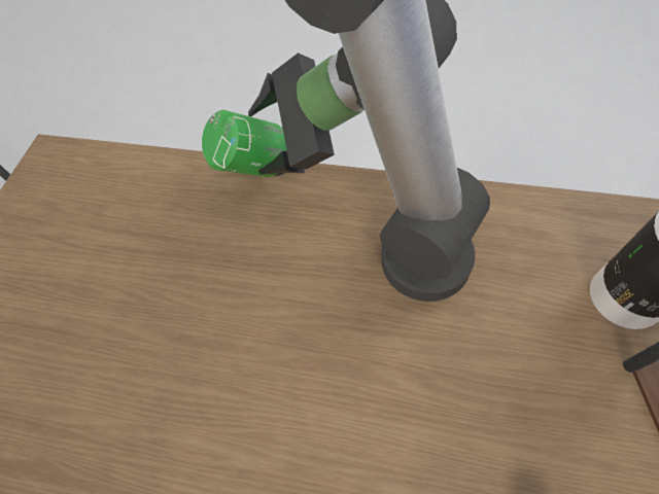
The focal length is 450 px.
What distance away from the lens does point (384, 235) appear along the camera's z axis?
0.529m

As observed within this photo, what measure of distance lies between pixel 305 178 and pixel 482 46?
1.735m

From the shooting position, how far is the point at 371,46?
345mm

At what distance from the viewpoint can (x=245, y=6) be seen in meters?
2.359

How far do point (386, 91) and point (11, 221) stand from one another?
26.21 inches

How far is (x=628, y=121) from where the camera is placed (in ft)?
5.834

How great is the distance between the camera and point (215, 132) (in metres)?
0.615

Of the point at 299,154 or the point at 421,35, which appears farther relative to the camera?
the point at 299,154

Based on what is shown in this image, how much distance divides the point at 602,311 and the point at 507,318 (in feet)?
0.388

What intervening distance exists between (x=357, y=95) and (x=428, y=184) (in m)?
0.139

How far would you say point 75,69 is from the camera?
220.9cm

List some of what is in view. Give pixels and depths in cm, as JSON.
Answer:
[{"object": "jar", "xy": [241, 143], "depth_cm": 59.8}]

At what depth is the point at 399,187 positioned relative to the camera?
0.466 metres

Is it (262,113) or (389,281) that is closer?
(389,281)

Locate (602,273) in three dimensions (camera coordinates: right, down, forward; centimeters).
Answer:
(34.3, 3.3, 56.2)

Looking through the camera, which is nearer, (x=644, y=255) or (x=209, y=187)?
(x=644, y=255)

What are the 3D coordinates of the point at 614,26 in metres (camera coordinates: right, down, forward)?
(1.309, -1.015, 2.063)

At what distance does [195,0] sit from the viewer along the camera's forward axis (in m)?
2.423
